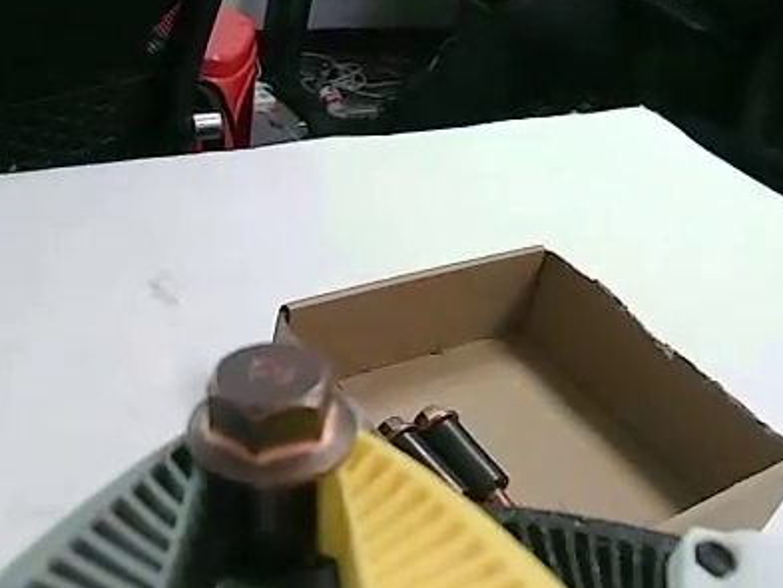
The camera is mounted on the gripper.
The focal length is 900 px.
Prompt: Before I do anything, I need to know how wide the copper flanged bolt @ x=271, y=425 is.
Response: Roughly 2.0 cm

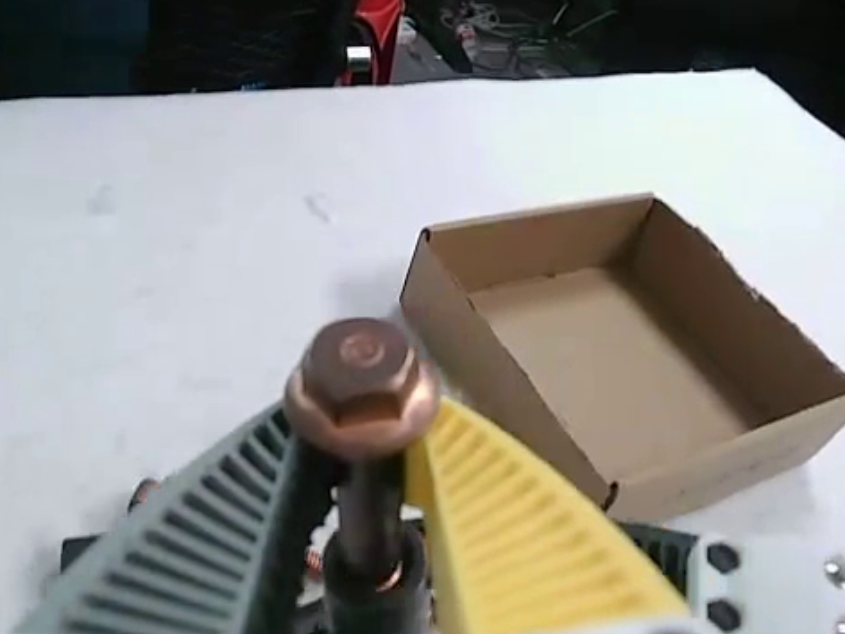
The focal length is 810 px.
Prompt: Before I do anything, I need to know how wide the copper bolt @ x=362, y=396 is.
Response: Roughly 1.8 cm

